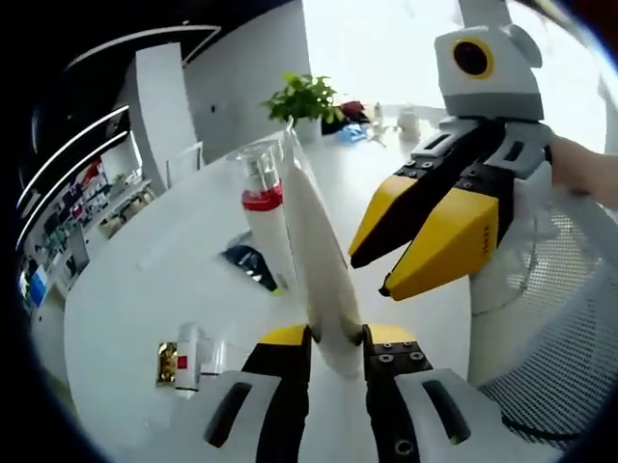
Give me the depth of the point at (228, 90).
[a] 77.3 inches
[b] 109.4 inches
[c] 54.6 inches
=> [a]
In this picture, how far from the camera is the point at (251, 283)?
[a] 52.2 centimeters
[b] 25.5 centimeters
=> [b]
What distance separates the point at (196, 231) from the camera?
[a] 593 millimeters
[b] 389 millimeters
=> [b]
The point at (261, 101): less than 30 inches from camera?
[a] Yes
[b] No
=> [b]
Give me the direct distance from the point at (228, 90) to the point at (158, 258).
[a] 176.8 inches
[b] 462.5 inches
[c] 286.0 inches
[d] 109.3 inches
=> [d]
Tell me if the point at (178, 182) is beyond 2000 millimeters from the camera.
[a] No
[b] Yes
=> [a]
